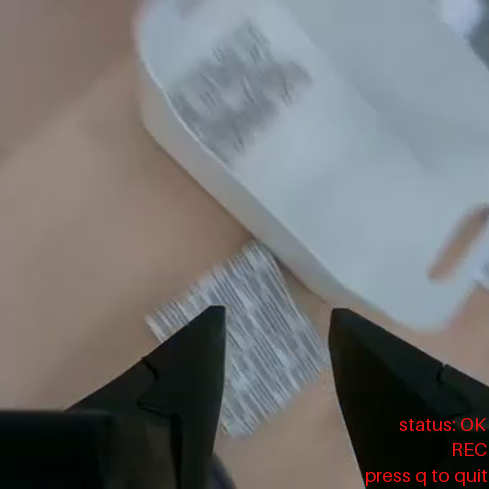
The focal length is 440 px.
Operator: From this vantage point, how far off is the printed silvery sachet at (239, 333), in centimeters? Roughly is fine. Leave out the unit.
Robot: 26
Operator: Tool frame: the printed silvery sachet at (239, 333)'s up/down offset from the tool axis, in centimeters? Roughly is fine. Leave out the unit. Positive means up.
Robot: -8
